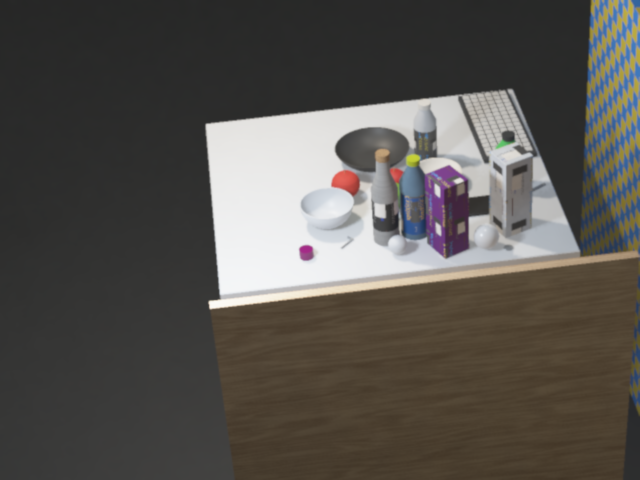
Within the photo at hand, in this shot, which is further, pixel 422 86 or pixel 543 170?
pixel 422 86

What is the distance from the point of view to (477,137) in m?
3.63

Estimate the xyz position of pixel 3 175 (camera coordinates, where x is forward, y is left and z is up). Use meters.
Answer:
(4.809, 1.025, 0.209)

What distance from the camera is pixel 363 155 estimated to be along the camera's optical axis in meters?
3.62

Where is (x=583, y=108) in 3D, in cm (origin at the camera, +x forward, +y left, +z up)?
(489.6, -86.9, 43.4)

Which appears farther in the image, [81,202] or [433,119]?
[81,202]

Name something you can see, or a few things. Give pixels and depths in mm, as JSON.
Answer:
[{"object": "bowl", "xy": [326, 207], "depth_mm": 3442}, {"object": "box", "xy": [511, 189], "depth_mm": 3247}]

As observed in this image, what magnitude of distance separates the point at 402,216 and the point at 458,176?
0.612 ft

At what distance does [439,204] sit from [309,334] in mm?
530

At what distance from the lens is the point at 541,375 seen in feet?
9.70

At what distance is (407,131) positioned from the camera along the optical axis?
370.1 cm

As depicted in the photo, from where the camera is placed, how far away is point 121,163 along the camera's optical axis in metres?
4.82

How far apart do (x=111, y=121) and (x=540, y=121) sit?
1438 millimetres

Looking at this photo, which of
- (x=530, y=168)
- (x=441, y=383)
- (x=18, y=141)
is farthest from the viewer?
(x=18, y=141)

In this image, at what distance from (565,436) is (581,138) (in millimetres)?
1869

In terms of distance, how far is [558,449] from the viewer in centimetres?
308.4

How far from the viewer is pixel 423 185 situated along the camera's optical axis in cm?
325.8

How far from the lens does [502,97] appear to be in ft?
12.36
